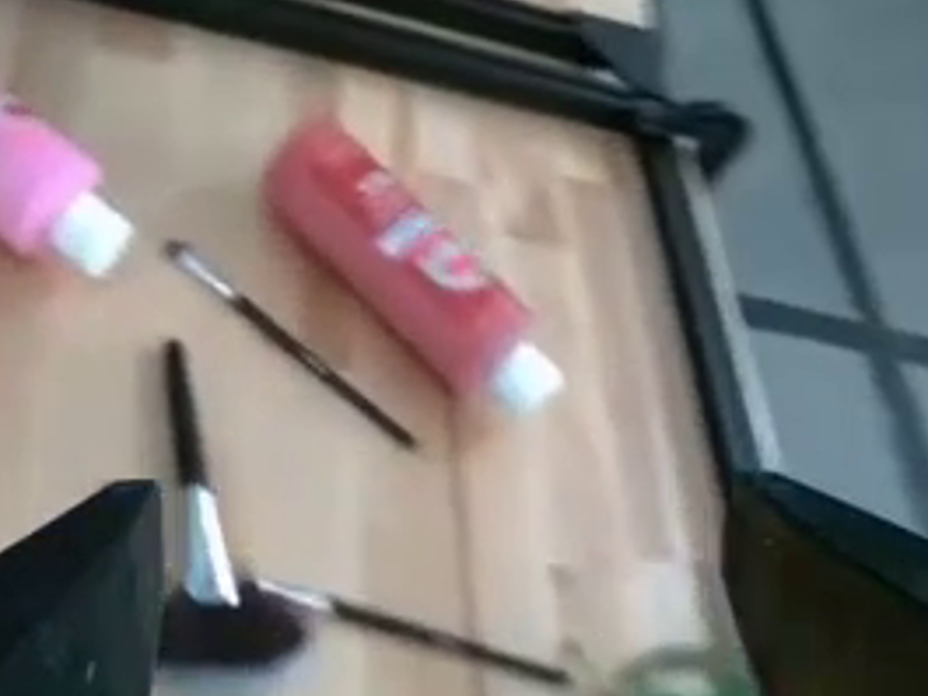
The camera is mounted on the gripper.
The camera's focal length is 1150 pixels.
Left or right: in which direction does the white cap at pixel (92,232) need to move to be horizontally centred, with the camera kept still? right
In this image, would the red bottle be right or left of the white cap at pixel (92,232)? right
In terms of width, is the red bottle smaller than 6 cm? Answer yes or no. yes
